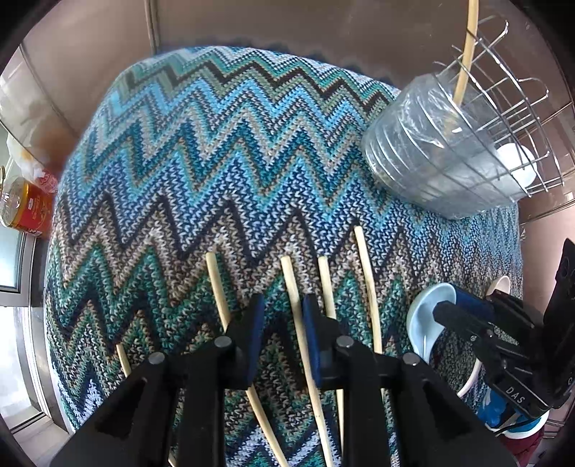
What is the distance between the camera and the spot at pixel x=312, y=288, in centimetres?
13.4 cm
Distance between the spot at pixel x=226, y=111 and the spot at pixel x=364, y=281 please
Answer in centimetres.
16.3 cm
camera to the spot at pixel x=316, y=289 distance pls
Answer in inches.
5.3 in
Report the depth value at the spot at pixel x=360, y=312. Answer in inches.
5.4 in
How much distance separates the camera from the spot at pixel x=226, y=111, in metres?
0.146 m
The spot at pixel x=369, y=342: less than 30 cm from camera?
yes
